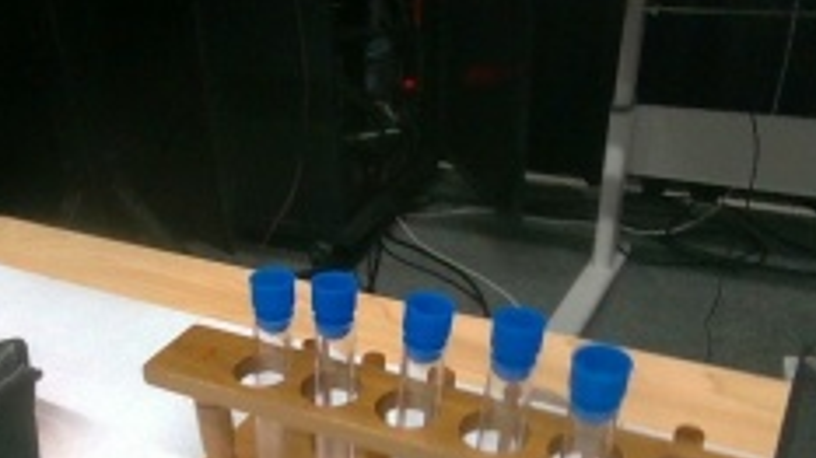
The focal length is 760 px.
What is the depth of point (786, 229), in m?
1.87
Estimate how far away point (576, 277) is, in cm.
176.0
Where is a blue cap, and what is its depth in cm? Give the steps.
Pixel: (600, 361)
Opposite edges: (602, 347), (602, 421)
Size in pixels = 421 − 347 = 74 px
True size ≈ 2.1 cm
Distance = focal length × true size ÷ size in pixels = 760 × 2.1 ÷ 74 = 21.6 cm
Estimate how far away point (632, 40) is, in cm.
145.8
